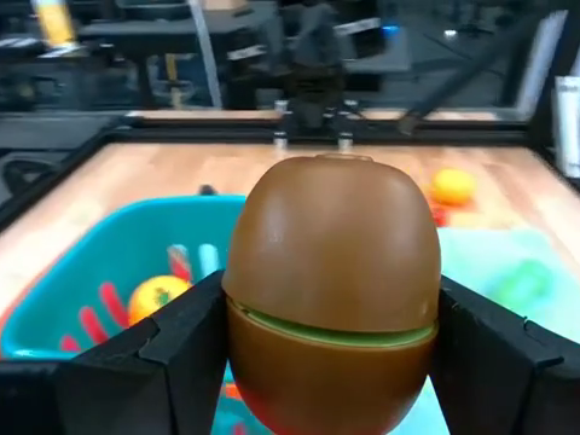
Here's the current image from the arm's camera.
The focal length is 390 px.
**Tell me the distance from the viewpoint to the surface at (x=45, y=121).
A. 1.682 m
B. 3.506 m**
B

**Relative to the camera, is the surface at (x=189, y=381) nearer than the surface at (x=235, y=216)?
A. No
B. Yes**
B

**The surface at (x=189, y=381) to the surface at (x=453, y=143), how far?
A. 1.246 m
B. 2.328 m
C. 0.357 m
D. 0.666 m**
D

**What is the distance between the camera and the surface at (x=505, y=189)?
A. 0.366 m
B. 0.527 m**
B

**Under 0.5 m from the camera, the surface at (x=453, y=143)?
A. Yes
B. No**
B

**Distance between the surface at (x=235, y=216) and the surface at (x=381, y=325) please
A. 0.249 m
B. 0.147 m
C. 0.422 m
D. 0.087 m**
A

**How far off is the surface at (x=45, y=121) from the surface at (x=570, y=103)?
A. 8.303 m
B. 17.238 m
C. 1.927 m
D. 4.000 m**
D

